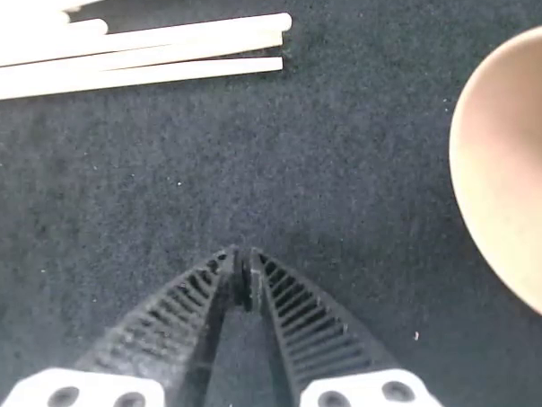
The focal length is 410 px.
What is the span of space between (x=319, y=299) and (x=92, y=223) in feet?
0.29

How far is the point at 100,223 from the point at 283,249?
0.217 feet

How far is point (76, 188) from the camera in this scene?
14.8 centimetres

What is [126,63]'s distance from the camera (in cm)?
14.7

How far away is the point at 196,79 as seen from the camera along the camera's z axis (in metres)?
0.15

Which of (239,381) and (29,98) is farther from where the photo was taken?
(29,98)

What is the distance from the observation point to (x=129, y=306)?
142mm

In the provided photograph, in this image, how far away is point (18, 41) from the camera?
0.489 ft

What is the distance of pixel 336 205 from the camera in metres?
0.14

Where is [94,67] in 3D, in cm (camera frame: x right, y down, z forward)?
(-6.4, -4.9, 14.8)

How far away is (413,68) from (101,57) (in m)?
0.11

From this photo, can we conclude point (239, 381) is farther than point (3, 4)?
No

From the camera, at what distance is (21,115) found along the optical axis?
0.497ft

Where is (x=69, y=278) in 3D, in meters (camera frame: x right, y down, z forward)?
(-0.072, 0.027, 0.145)

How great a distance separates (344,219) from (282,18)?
0.243ft

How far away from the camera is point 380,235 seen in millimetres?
138

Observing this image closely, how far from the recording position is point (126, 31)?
15.1 centimetres

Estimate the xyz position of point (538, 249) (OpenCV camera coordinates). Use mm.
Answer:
(84, 14, 129)

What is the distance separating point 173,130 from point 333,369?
3.91 inches

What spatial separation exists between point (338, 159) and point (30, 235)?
114 mm
